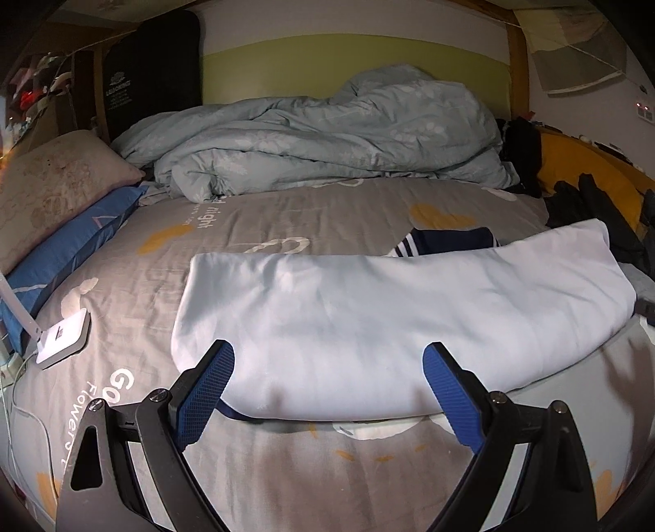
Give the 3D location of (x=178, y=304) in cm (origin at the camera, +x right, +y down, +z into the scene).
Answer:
(-19.6, 4.2, 29.3)

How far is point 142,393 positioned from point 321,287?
21.9cm

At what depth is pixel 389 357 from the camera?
18.5cm

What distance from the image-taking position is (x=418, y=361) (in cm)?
18.0

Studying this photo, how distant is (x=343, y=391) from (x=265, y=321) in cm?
8.8

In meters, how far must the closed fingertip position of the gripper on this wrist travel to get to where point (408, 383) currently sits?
0.088

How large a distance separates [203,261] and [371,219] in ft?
1.084

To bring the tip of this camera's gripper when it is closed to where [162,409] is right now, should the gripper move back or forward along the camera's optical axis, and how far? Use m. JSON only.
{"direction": "back", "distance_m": 0.072}

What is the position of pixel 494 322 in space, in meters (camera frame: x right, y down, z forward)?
(0.162, 0.047, 0.199)

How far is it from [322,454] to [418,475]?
74 millimetres

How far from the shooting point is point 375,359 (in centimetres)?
18.4

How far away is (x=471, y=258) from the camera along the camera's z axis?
0.889ft

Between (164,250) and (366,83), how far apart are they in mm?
875

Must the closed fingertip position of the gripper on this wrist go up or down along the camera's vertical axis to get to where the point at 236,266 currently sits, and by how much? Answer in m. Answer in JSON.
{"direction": "up", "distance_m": 0.041}

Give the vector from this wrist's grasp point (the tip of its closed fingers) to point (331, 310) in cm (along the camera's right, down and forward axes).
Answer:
(0.5, -0.1, 9.2)

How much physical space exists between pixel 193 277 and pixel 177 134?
667 mm

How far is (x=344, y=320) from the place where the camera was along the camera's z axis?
216mm

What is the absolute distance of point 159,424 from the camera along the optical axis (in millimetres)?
51

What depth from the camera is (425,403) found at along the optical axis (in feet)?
0.518

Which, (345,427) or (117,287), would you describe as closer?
(345,427)

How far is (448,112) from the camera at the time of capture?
53.6 centimetres

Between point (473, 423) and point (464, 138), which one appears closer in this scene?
point (473, 423)

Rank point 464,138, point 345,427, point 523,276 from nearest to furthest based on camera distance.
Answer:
point 345,427 → point 523,276 → point 464,138

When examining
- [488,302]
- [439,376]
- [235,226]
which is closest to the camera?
[439,376]

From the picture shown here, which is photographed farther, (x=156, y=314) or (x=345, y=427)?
(x=156, y=314)

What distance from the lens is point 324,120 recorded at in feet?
2.085

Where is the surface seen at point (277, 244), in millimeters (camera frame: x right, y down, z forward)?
(-81, -48, 421)
